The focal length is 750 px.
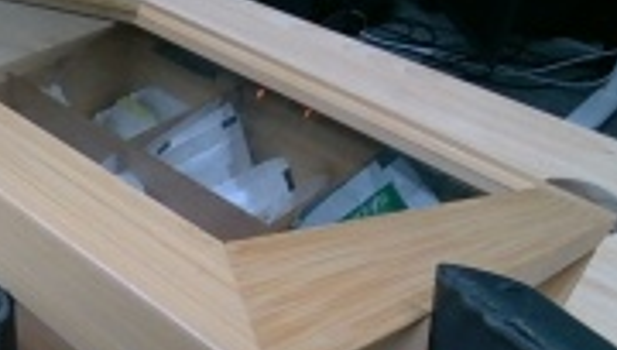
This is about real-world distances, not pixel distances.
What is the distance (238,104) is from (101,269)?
0.791ft

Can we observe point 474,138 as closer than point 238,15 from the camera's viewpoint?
Yes

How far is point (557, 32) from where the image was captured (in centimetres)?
226.9

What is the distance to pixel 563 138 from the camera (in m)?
0.492

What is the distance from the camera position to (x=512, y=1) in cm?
177.7

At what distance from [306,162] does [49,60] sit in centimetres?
11.7

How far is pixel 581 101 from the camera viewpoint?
2041 mm

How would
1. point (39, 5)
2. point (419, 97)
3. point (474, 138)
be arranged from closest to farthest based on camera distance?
1. point (39, 5)
2. point (474, 138)
3. point (419, 97)

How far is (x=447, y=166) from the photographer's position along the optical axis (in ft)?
0.954

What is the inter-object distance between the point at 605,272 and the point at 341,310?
31.7 centimetres

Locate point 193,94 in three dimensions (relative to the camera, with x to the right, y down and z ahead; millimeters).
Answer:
(-53, -36, 341)

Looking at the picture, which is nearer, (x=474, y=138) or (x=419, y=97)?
(x=474, y=138)

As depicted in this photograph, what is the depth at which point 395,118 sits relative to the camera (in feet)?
1.010

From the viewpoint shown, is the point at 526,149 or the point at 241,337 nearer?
the point at 241,337

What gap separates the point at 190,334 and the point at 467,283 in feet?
0.117

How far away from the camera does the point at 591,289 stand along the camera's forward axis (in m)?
0.375

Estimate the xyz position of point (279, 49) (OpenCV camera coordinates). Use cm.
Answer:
(-2.2, -8.5, 53.2)

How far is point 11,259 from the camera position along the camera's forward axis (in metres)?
0.092

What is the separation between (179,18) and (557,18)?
2036mm

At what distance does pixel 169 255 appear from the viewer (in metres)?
0.095

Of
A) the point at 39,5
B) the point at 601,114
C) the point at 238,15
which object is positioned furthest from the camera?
the point at 601,114

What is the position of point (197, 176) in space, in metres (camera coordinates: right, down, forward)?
(-0.045, 0.001, 0.297)

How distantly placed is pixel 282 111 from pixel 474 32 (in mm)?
1689
